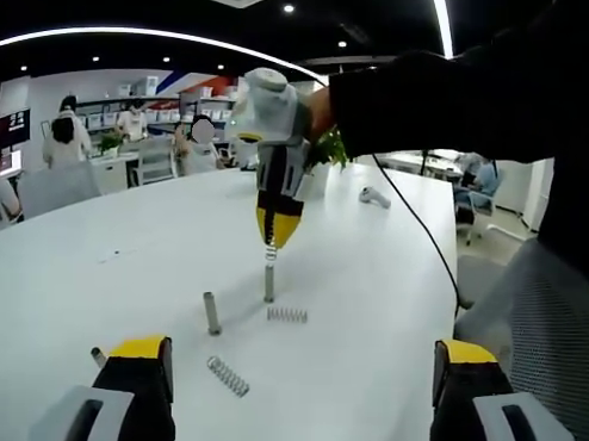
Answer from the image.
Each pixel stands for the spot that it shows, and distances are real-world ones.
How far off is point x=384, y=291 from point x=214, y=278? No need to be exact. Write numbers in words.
One foot.
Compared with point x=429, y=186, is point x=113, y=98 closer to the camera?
Nope.
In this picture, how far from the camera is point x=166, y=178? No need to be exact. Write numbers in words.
Nine feet.
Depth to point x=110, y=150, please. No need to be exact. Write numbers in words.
Nine feet.
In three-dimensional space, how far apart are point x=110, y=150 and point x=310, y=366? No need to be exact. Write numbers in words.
Twelve feet.
